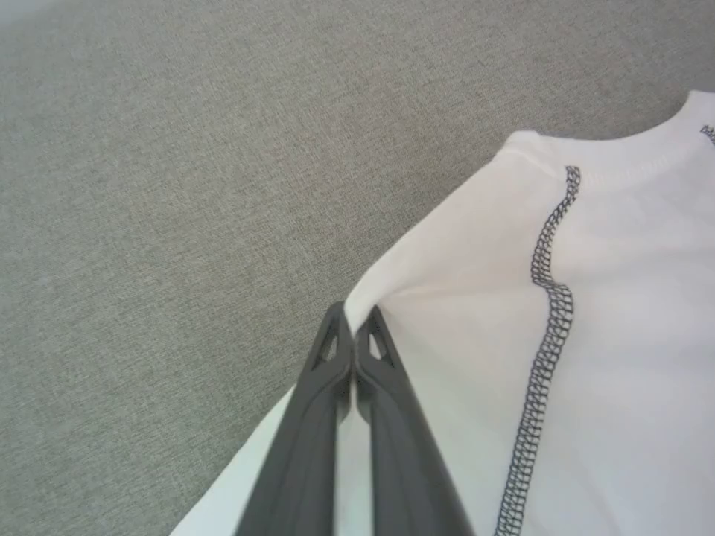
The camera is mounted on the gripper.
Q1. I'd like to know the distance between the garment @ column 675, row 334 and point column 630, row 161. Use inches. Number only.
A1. 3.2

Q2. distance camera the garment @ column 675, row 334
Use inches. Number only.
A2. 5.7

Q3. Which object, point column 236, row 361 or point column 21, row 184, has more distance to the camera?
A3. point column 21, row 184

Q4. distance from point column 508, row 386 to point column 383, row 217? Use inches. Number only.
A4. 3.5

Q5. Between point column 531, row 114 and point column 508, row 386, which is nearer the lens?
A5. point column 508, row 386

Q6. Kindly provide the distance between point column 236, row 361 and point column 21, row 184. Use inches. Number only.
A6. 5.8

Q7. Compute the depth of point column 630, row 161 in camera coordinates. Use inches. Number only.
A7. 6.6

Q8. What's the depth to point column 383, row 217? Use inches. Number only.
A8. 6.6

